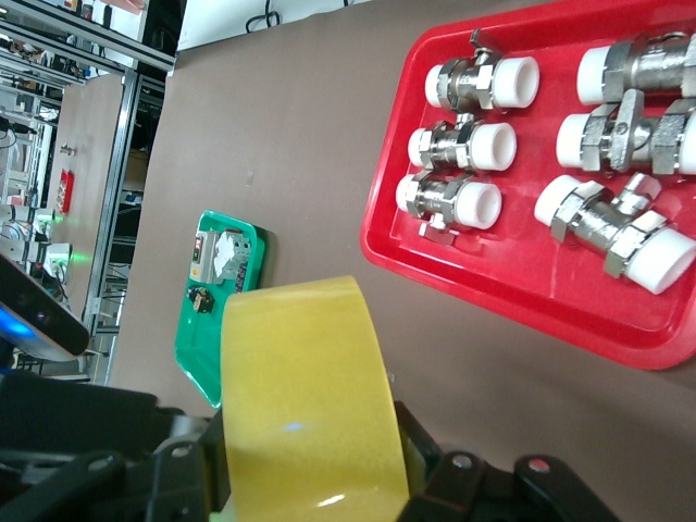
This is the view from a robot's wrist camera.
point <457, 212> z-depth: 15 inches.
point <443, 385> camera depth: 17 inches.
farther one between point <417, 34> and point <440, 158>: Point <417, 34>.
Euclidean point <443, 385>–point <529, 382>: 4 inches.
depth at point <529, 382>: 14 inches.
